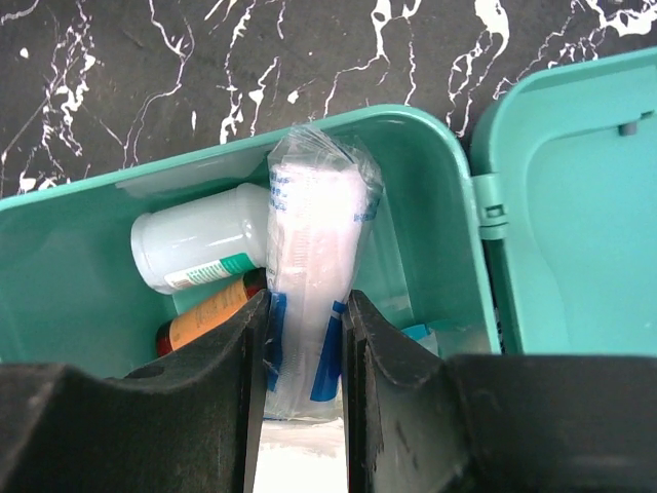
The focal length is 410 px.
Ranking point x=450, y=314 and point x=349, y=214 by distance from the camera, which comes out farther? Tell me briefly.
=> My answer is point x=450, y=314.
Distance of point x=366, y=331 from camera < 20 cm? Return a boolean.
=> True
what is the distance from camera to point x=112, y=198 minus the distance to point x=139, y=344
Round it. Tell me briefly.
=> Depth difference is -5 cm.
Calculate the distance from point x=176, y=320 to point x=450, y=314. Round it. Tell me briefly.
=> Roughly 14 cm.
